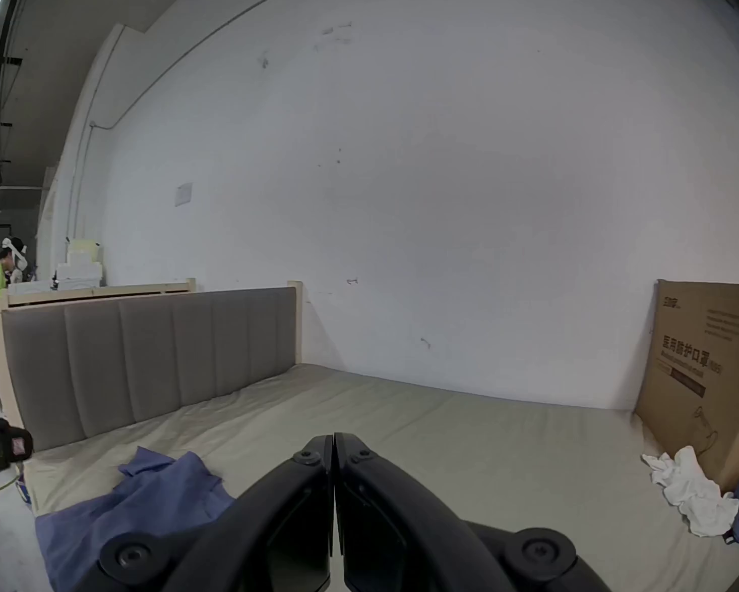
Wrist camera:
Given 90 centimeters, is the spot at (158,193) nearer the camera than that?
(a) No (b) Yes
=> a
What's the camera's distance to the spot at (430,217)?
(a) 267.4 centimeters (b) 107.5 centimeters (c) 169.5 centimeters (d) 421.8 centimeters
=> b
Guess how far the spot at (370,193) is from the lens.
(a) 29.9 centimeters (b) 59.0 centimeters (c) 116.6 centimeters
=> c
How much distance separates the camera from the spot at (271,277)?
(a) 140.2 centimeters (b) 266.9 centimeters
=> a
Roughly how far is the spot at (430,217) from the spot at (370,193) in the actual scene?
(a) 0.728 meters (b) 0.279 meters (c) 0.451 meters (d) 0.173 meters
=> b
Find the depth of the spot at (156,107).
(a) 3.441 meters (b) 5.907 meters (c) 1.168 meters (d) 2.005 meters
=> d
